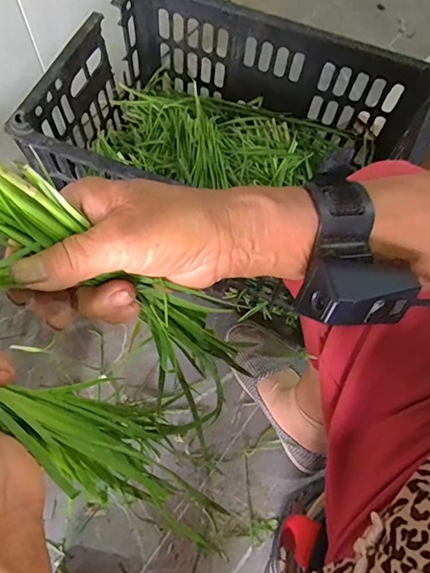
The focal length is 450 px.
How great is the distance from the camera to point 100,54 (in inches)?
25.68

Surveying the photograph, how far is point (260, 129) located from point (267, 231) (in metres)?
0.529

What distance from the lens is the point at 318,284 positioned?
0.240 m

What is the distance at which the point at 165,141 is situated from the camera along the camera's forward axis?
27.68 inches

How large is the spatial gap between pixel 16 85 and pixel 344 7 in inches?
32.73

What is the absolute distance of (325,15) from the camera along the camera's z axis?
3.654ft

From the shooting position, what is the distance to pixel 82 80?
2.085 ft

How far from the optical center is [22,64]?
2.338ft

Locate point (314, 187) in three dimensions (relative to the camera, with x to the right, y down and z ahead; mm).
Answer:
(58, -58, 265)

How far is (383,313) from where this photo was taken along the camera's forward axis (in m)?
0.256

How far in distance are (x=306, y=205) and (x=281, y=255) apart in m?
0.031

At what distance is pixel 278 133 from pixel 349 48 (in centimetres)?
15.6

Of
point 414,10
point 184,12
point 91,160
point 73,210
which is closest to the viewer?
point 73,210

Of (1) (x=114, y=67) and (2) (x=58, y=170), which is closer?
(2) (x=58, y=170)

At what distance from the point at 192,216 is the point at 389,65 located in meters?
0.536

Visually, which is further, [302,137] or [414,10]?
[414,10]

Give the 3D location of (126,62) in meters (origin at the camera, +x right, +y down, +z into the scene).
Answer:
(-0.146, -0.367, 0.723)

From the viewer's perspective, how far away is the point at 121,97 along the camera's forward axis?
0.747 metres

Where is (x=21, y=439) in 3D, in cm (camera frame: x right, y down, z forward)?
(-9.1, 7.2, 20.6)

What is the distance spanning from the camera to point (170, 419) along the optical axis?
2.160ft

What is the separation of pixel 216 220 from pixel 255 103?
1.980 ft

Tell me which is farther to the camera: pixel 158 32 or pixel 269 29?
pixel 158 32

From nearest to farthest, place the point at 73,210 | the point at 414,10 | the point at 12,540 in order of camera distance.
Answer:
the point at 12,540 → the point at 73,210 → the point at 414,10
